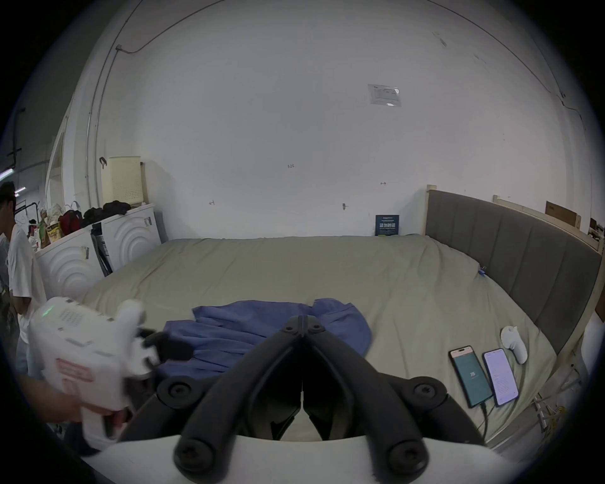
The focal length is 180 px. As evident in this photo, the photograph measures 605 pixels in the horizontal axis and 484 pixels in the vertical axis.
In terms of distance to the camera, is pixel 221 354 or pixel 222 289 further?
pixel 222 289

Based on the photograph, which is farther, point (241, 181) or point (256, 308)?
point (241, 181)

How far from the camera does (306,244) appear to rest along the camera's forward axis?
103.5 centimetres

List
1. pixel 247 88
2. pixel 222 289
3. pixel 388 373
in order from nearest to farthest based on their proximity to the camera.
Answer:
pixel 388 373
pixel 222 289
pixel 247 88

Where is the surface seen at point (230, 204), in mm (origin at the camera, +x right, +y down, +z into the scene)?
(-531, -284, 1240)

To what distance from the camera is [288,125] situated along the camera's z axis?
1024 millimetres

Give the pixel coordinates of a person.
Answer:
(19, 258)

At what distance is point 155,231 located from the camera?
4.024 ft

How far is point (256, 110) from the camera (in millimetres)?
1001

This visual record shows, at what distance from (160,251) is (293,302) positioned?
109.5cm

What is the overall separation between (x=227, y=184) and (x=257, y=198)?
26.3 centimetres

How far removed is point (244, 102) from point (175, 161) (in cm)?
76.0

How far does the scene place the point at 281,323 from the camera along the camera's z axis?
1.469 feet

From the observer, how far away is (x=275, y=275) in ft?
2.291

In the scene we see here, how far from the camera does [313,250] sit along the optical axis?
3.072 feet

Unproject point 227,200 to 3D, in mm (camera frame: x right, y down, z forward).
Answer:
(-562, -313, 1233)

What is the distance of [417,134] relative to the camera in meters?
0.918

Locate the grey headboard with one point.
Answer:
(510,251)

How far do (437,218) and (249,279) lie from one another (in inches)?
42.42
